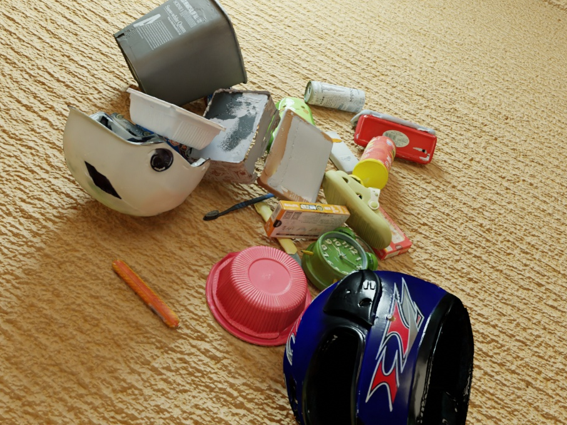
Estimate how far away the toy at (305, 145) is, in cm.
125.7
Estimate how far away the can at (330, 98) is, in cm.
144.9
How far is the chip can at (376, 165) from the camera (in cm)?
124.4
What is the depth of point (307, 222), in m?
1.069
